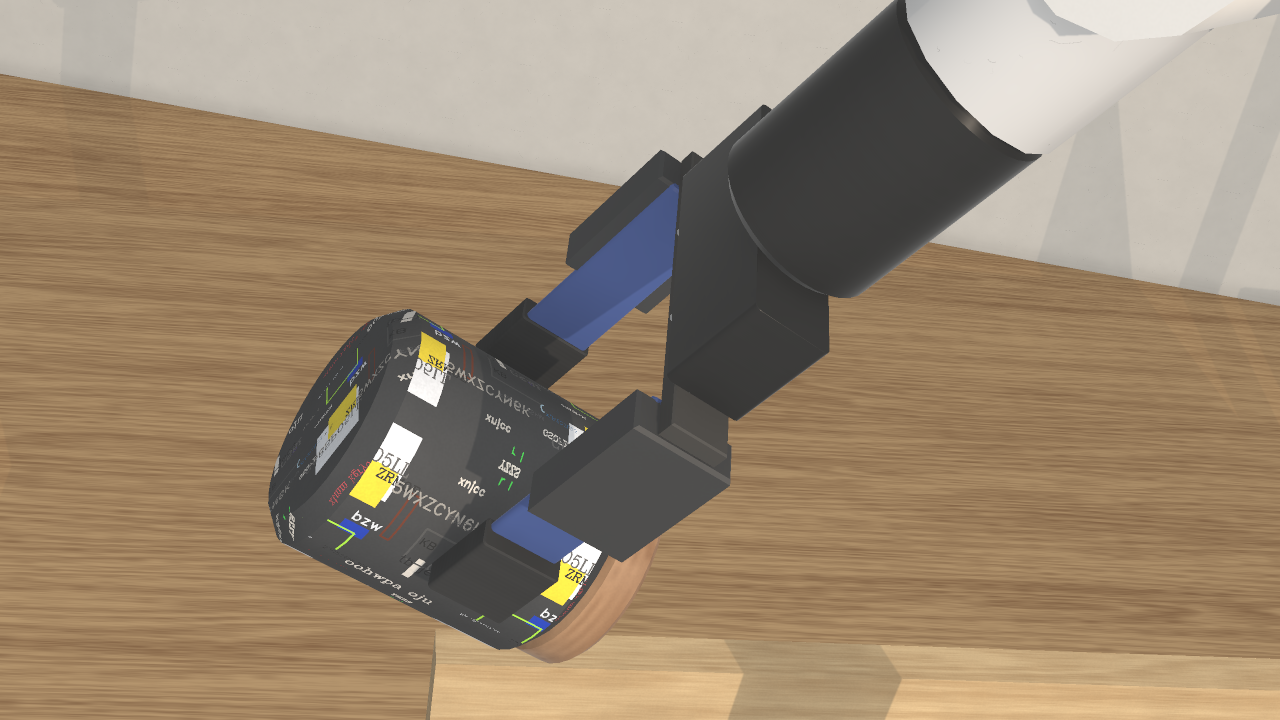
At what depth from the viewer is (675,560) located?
2.50 meters

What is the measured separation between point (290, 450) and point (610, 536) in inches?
4.92

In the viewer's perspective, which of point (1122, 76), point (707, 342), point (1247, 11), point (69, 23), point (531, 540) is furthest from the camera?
point (69, 23)

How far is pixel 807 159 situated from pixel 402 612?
2003 millimetres

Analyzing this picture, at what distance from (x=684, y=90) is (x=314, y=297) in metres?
0.97

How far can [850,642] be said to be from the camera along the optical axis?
240.0 centimetres

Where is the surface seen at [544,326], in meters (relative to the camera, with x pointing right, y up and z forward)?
(-0.030, 0.011, 0.511)

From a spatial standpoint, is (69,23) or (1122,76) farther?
(69,23)

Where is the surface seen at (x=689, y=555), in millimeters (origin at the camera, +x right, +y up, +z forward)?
(77, -305, 2521)

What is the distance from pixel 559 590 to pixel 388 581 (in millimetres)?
51

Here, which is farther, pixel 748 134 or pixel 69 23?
pixel 69 23

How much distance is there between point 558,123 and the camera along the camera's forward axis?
357.3cm

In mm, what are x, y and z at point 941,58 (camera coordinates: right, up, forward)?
(67, 67, 360)

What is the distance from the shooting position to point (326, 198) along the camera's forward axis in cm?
337.0

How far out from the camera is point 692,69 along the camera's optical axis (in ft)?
11.41

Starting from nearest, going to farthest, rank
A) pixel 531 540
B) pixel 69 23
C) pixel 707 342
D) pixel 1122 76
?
1. pixel 1122 76
2. pixel 707 342
3. pixel 531 540
4. pixel 69 23

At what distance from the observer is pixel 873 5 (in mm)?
3366

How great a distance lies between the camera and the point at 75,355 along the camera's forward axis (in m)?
2.74

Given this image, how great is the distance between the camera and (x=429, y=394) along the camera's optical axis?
18.19 inches

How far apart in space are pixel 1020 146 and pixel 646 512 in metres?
0.13

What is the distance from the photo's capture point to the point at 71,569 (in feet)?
7.49

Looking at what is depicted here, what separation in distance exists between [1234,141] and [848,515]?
4.558 ft

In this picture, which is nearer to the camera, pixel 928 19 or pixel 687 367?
pixel 928 19
